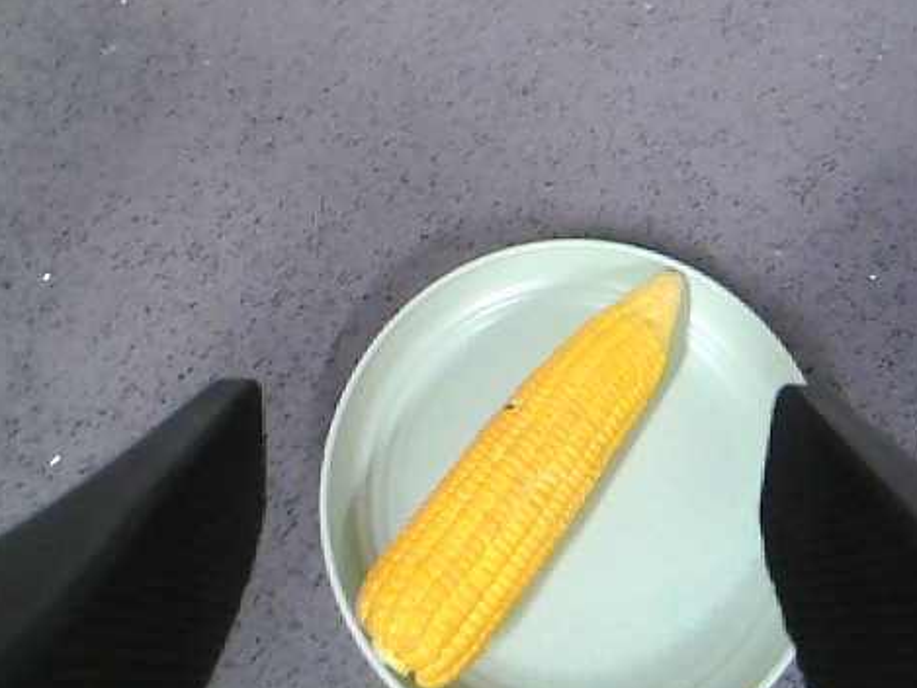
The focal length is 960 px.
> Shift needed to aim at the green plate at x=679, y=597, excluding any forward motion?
0.058 m right; 0.188 m down
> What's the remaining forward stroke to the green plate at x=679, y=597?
0.178 m
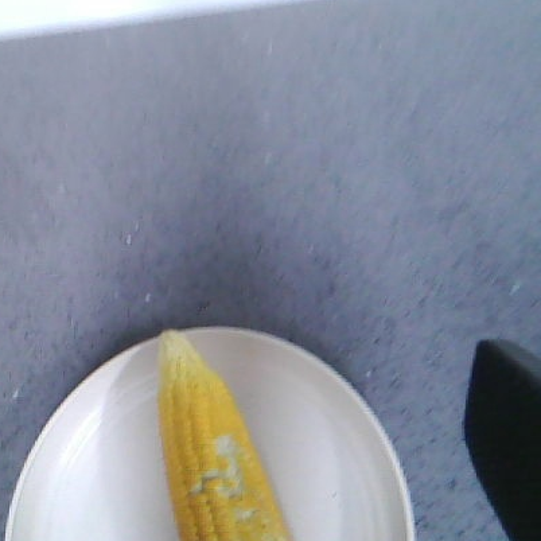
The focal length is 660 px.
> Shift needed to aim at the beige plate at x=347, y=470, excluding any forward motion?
0.068 m right; 0.178 m down
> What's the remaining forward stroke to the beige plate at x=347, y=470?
0.175 m
